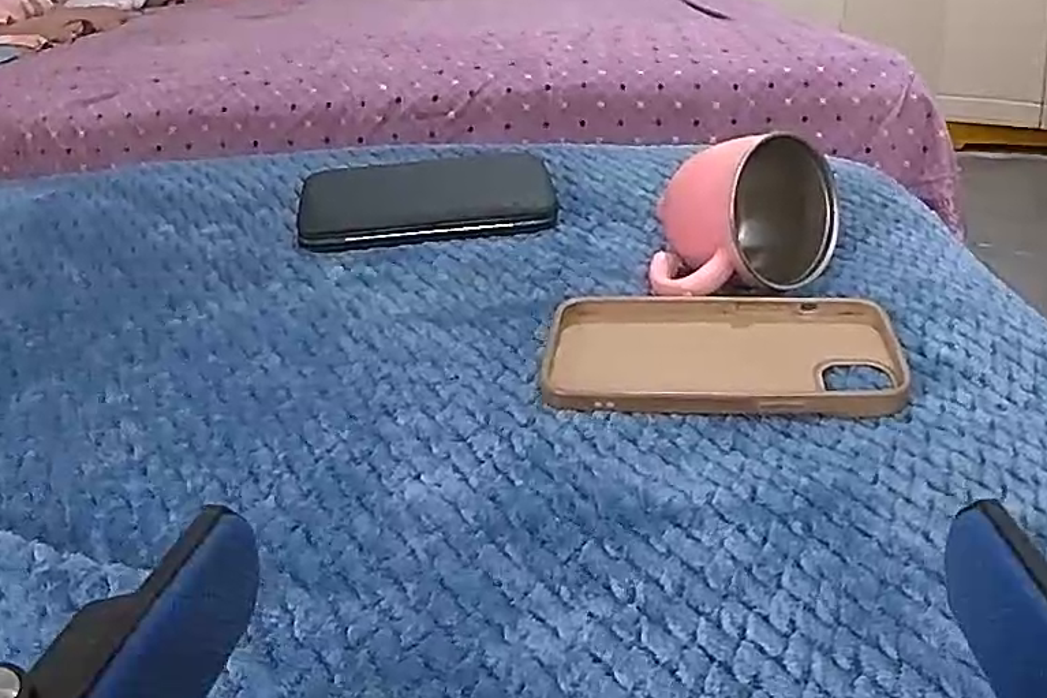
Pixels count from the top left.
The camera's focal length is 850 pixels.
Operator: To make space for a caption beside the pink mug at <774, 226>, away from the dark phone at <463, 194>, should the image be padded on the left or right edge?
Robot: right
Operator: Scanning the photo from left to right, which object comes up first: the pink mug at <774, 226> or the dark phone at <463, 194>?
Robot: the dark phone
